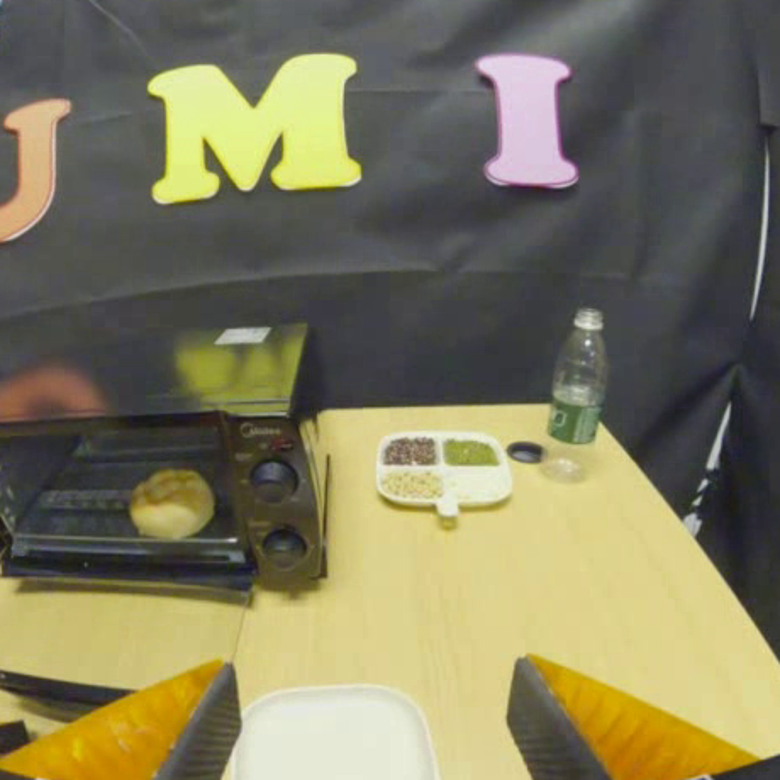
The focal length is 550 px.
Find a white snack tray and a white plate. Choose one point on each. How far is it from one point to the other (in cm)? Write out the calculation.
White snack tray: at (472, 485), depth: about 58.8 cm
White plate: at (336, 765), depth: about 31.8 cm
Gap in the image plane: about 24.6 cm
Depth gap = 58.8 - 31.8 = 27.0 cm
Straight-line distance = sqrt(gap in the image plane^2 + depth gap^2) = sqrt(24.6^2 + 27.0^2) = 36.5 cm
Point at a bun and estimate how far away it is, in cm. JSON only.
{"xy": [170, 502], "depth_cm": 47.3}
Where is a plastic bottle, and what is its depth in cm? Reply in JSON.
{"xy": [577, 375], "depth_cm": 57.0}
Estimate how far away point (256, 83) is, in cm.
71.3
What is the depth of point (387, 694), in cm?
37.2
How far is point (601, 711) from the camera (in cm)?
10.6
